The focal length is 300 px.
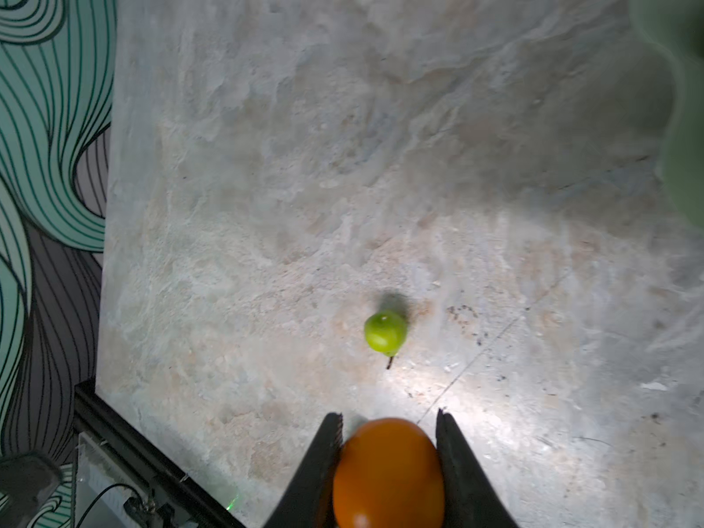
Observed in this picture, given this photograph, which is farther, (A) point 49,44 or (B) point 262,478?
(A) point 49,44

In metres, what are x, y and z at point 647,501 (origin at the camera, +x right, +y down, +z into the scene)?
(0.170, 0.129, 0.152)

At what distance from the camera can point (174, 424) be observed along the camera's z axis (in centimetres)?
38.9

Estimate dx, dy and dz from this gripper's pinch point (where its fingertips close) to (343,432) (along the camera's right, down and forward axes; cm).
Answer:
(-1.6, 8.6, 16.6)

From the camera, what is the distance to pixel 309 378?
275 millimetres

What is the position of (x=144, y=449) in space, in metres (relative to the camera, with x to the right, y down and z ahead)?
(-0.265, 0.226, 0.425)

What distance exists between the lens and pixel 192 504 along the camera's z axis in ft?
1.216

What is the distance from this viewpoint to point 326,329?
26.1 centimetres

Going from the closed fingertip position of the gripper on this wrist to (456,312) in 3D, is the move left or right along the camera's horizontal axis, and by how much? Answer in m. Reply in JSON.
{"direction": "right", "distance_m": 0.064}

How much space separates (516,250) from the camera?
0.587 feet

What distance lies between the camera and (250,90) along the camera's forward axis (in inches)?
11.26

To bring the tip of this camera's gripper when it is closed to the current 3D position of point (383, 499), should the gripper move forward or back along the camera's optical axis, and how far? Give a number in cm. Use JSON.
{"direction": "back", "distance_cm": 1.9}

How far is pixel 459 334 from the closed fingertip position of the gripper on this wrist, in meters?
0.126

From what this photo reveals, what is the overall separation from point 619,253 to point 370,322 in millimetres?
156

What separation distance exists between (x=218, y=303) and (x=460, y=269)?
9.95 inches

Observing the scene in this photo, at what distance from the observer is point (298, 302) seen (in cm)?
27.5

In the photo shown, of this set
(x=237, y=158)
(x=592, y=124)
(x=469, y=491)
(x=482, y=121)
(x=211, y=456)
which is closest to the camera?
(x=469, y=491)

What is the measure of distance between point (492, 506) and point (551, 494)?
182mm

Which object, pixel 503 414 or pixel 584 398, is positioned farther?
pixel 503 414

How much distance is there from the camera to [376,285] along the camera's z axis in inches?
9.15

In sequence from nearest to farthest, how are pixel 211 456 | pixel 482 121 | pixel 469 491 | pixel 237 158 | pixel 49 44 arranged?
pixel 469 491 → pixel 482 121 → pixel 237 158 → pixel 211 456 → pixel 49 44

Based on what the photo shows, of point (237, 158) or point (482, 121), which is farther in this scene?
point (237, 158)

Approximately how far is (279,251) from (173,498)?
0.321 metres

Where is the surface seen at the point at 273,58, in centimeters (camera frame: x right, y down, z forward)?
(-6.6, -16.9, 26.9)

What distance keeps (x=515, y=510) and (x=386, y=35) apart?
0.325 meters

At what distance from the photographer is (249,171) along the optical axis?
294 mm

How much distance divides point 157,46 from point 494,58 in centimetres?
36.1
